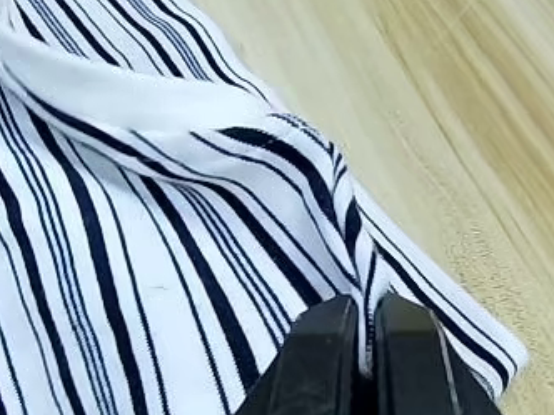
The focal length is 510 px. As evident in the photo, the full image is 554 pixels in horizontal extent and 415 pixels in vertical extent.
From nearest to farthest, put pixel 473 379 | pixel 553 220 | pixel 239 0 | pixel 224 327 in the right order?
pixel 473 379, pixel 224 327, pixel 553 220, pixel 239 0

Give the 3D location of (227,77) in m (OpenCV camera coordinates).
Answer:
(-0.019, -0.053, 0.226)

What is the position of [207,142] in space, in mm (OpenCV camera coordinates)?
(-22, -20, 177)

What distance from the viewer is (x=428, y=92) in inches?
9.40

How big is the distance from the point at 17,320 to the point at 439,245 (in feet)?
0.434

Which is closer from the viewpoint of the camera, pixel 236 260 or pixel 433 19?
pixel 236 260

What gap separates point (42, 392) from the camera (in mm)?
135

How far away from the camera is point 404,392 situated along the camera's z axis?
62mm

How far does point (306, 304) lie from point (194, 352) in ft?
0.109

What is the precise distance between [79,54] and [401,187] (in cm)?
13.5

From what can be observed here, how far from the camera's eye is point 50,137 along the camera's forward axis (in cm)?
18.1

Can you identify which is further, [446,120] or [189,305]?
[446,120]

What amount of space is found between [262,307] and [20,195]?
7.9 cm

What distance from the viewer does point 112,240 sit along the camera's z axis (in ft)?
0.523

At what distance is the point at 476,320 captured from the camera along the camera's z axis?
0.524 ft

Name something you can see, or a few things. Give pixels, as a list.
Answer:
- hem [411, 290]

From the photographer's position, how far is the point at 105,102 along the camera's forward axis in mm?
180

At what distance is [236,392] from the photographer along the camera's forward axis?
13.2cm
